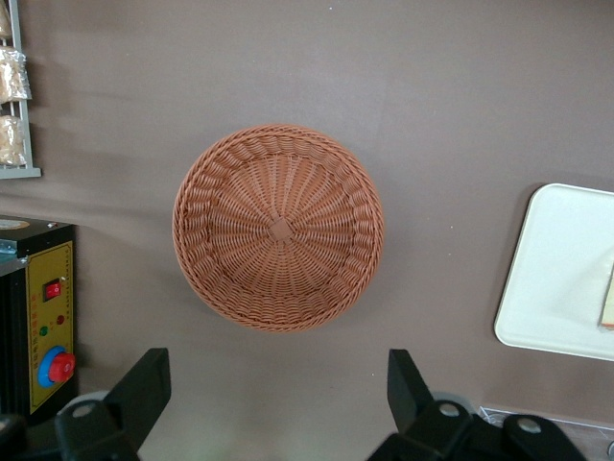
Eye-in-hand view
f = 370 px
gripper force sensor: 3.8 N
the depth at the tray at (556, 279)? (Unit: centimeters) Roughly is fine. 58 cm.
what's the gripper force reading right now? 3.8 N
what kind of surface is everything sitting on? Plain grey-brown flat surface
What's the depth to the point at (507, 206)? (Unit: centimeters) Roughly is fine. 56 cm.
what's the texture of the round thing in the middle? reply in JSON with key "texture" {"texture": "woven wicker"}
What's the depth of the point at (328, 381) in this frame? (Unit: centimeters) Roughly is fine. 62 cm.
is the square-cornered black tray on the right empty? The tray there is white with rounded corners, and something is partly visible on it
